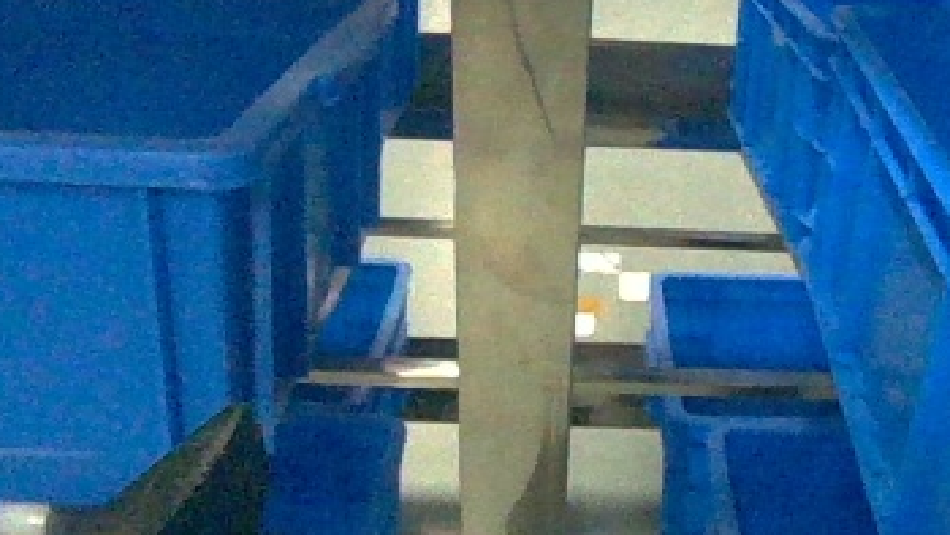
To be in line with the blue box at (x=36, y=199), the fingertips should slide 23 centimeters left.
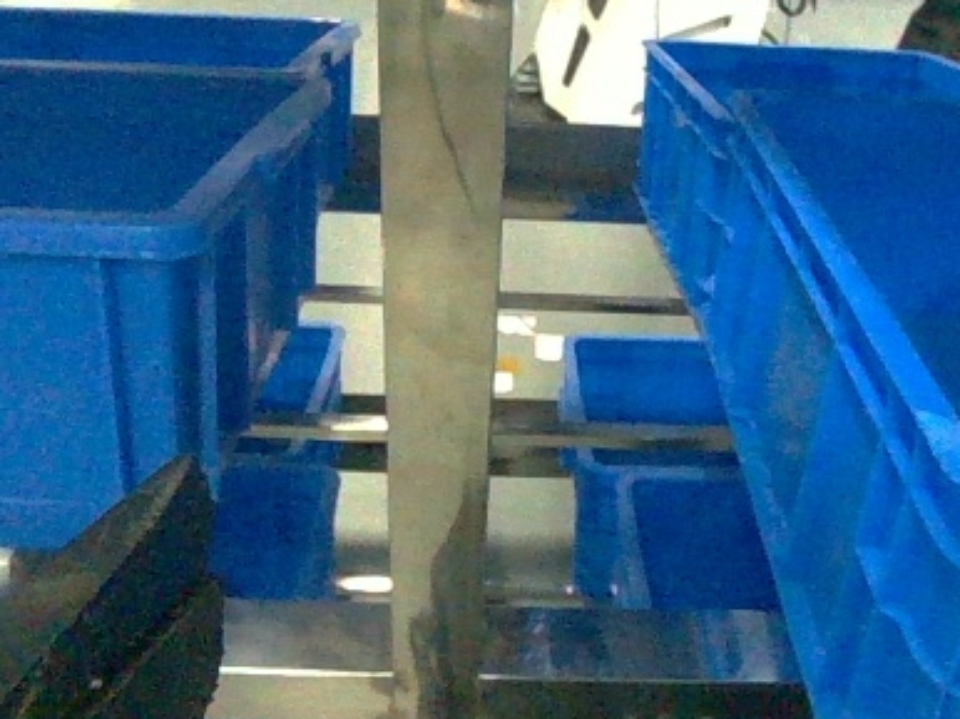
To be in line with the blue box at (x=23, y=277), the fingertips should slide 22 centimeters left.
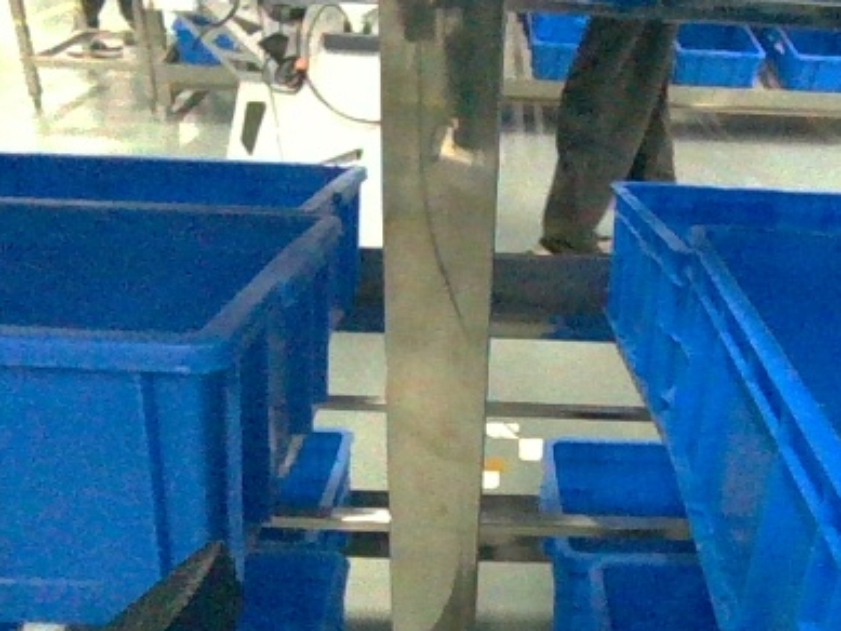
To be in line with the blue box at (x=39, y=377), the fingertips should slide 24 centimeters left.
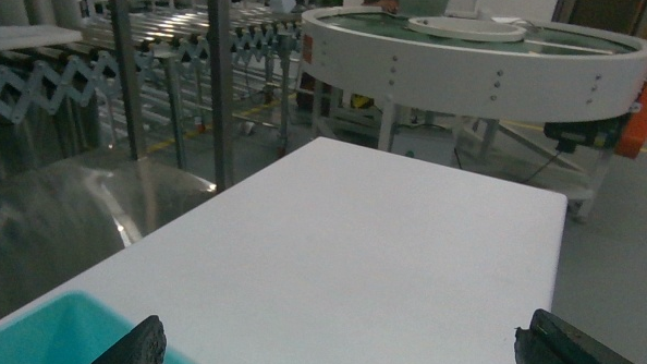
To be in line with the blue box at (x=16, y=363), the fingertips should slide 22 centimeters left.
